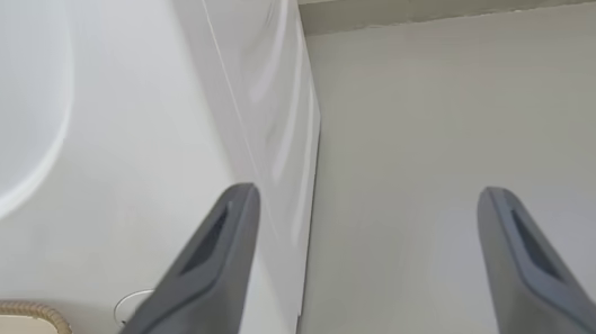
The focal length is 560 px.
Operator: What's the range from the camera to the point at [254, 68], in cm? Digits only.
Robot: 47.4
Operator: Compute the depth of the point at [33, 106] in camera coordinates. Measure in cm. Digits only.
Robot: 39.5
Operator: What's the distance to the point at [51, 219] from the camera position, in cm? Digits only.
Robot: 44.8
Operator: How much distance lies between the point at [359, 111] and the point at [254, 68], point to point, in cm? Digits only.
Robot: 41.1
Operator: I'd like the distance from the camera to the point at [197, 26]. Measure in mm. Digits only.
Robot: 355
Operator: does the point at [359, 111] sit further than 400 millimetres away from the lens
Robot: Yes.
